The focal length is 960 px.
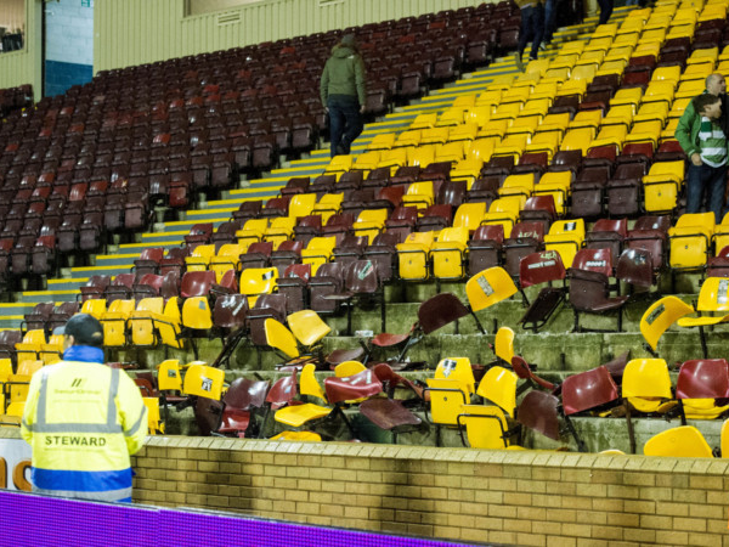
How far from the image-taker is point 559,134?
10.9m

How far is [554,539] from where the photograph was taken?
4.24 m

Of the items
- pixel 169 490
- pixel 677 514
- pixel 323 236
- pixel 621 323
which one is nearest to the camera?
pixel 677 514

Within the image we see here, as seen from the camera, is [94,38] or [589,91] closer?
[589,91]

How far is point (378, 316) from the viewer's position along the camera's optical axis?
888 cm

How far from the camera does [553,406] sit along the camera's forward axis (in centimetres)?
568

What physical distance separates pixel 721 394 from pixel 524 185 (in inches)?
183

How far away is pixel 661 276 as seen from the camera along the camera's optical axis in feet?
26.3

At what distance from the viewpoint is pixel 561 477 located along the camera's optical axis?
4220mm

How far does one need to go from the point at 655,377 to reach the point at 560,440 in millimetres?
839

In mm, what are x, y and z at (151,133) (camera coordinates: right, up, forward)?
(-3555, 2340, 16050)

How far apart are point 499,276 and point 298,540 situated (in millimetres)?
5126

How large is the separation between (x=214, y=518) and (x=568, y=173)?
7.34m

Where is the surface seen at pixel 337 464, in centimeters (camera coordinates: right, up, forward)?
(-14, -96, 482)

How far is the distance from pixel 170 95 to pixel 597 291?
12257mm

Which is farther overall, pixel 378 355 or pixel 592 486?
pixel 378 355

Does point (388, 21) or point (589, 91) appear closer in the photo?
point (589, 91)

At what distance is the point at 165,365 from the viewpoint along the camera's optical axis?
7619 mm

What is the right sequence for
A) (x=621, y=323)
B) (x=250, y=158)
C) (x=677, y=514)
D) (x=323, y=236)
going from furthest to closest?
(x=250, y=158), (x=323, y=236), (x=621, y=323), (x=677, y=514)

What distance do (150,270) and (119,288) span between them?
56 centimetres

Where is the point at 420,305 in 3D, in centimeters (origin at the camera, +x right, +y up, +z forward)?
(46, -26, 775)

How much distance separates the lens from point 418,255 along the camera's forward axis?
8805 mm

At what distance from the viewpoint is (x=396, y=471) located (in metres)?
4.63
